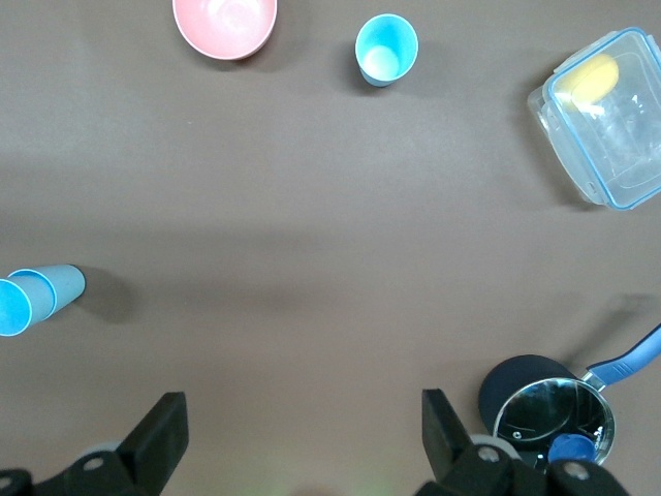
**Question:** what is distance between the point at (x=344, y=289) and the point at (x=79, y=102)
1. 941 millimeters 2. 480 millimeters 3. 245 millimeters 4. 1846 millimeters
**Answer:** 2.

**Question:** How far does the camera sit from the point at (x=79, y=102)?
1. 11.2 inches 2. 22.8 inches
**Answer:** 2.

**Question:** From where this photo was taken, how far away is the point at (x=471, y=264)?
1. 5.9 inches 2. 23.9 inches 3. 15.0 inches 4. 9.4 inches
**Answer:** 2.

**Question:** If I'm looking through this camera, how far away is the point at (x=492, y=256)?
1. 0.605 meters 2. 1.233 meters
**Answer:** 1.

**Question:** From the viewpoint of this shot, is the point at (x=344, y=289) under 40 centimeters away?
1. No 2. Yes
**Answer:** 1.

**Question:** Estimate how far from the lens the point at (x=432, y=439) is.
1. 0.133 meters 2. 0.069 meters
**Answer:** 1.

